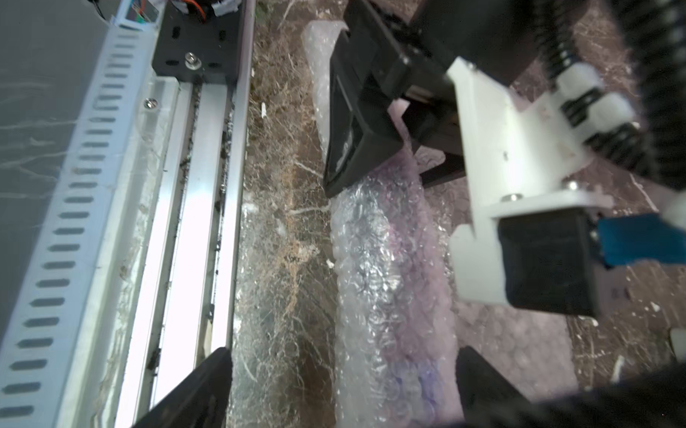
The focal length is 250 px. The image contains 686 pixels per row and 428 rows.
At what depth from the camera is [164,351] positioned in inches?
6.34

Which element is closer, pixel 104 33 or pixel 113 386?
pixel 113 386

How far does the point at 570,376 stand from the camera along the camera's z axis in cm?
18.4

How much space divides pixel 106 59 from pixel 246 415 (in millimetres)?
296

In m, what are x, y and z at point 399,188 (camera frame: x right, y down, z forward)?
(0.034, -0.014, 0.152)

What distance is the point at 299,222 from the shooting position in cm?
19.9

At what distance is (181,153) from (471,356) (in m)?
0.233

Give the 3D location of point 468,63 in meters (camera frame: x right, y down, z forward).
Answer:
(0.050, -0.056, 0.102)

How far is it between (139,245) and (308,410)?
157 millimetres

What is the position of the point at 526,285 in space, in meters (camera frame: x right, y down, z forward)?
(0.060, 0.022, 0.083)

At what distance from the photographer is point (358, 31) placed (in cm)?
11.3

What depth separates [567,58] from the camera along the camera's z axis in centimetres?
8.1

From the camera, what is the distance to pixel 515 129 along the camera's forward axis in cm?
9.6

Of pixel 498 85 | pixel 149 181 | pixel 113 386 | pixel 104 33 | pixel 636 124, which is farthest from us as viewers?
pixel 104 33

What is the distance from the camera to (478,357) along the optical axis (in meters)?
0.085

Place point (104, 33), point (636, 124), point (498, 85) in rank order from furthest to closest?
point (104, 33)
point (498, 85)
point (636, 124)

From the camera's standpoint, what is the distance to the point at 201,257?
0.183 m

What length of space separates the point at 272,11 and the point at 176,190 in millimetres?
208

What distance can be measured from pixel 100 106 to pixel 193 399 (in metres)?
0.249

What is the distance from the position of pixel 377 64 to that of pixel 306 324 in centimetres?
15.3

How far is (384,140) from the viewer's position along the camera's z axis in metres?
0.117

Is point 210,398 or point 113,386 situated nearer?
point 210,398

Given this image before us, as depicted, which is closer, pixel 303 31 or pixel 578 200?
pixel 578 200
